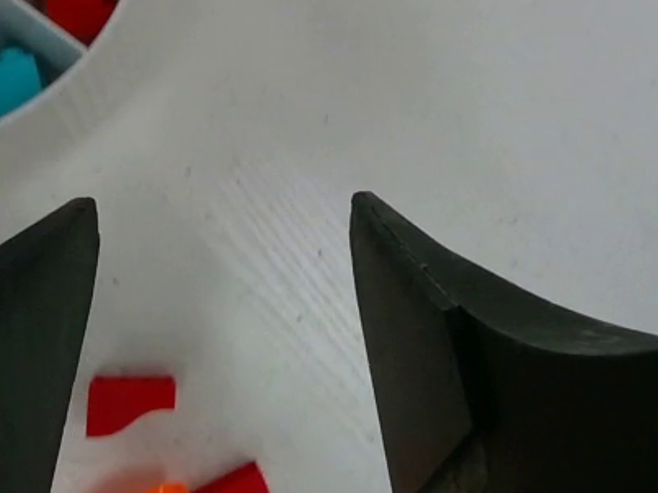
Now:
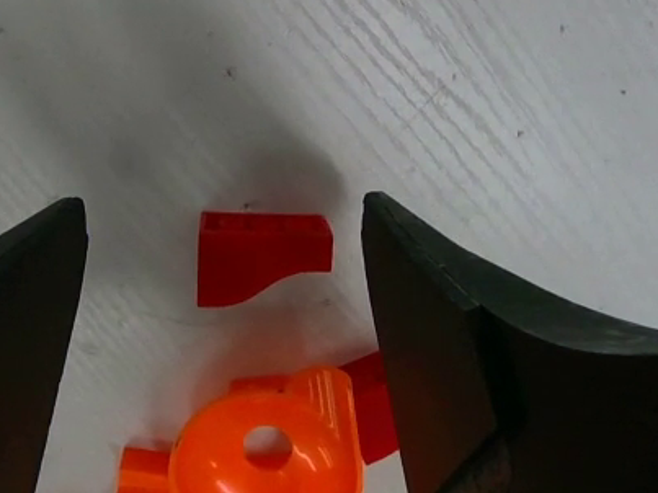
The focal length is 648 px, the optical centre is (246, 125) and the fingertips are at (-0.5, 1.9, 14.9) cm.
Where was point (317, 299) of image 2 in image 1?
[170, 440]
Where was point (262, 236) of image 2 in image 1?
[130, 385]
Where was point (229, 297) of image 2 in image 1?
[108, 429]
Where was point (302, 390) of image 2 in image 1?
out of view
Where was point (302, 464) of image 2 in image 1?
out of view
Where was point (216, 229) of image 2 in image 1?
[100, 382]
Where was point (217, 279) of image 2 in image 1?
[100, 416]
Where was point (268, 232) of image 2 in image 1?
[134, 382]
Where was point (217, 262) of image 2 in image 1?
[100, 404]
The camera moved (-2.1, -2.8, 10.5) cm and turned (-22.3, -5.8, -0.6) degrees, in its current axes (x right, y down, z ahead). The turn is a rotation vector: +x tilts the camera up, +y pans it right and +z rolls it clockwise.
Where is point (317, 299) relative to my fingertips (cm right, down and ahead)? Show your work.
In image 1: (170, 440)
Lens distortion: small
Without the rotation = (170, 440) rotated by (22.3, 5.8, 0.6) degrees = (239, 164)
Parallax in y = 164 - 299 = -135 px
Pixels from centre = 164 - 125 = 39 px
Depth = (focal length * move down - pixels from centre * move ahead) / parallax = (648 * (-2.8) - 39 * 10.5) / (-135) = (-1814.4 - 409.5) / (-135) = -2223.9 / (-135) = 16.5 cm
Right of the camera = (x - centre x) * depth / focal length = (317 - 246) * 16.5 / 648 = 1.8 cm
Down from the camera = (y - centre y) * depth / focal length = (299 - 125) * 16.5 / 648 = 4.4 cm
Offset = (right, down, depth) - fingertips = (1.8, 4.4, 16.5) - (-0.5, 1.9, 14.9) = (2.3, 2.5, 1.6) cm
Between the fingers? no
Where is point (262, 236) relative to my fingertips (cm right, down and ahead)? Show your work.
In image 1: (130, 385)
Lens distortion: small
Without the rotation = (130, 385) rotated by (22.3, 5.8, 0.6) degrees = (202, 118)
Parallax in y = 118 - 236 = -118 px
Pixels from centre = 118 - 125 = -7 px
Depth = (focal length * move down - pixels from centre * move ahead) / parallax = (648 * (-2.8) - (-7) * 10.5) / (-118) = (-1814.4 - (-73.5)) / (-118) = -1740.9 / (-118) = 14.8 cm
Right of the camera = (x - centre x) * depth / focal length = (262 - 246) * 14.8 / 648 = 0.4 cm
Down from the camera = (y - centre y) * depth / focal length = (236 - 125) * 14.8 / 648 = 2.5 cm
Offset = (right, down, depth) - fingertips = (0.4, 2.5, 14.8) - (-0.5, 1.9, 14.9) = (0.9, 0.6, -0.1) cm
Between the fingers? yes
